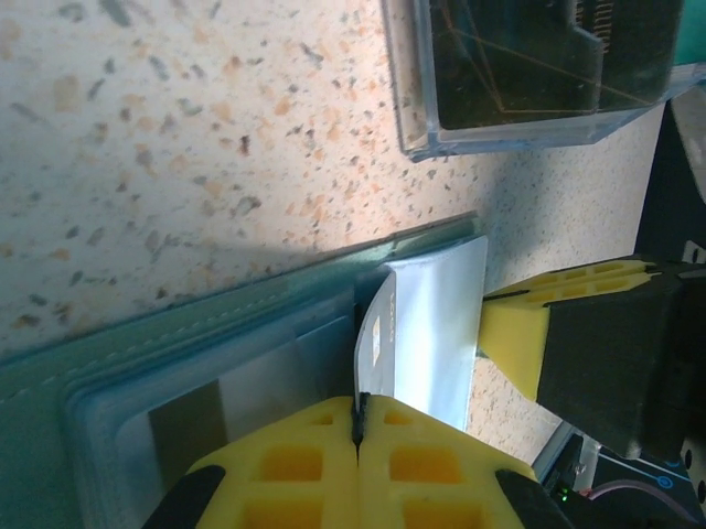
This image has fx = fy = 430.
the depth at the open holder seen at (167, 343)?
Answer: The camera is 0.080 m from the open holder seen at (167, 343).
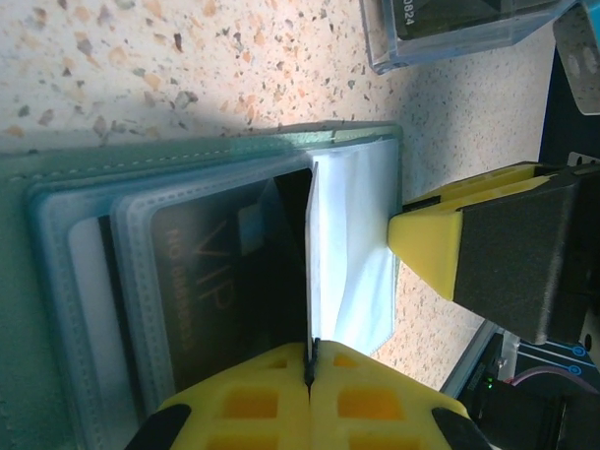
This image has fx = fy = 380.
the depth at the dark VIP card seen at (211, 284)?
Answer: The camera is 0.098 m from the dark VIP card seen at (211, 284).
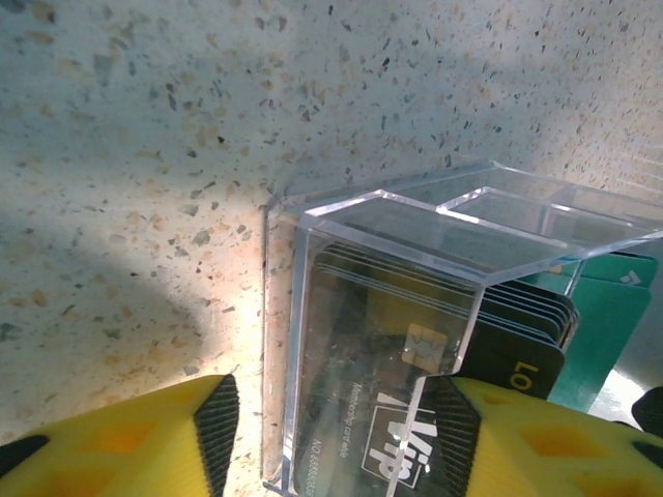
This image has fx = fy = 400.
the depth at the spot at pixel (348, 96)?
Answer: The camera is 0.094 m from the spot at pixel (348, 96).
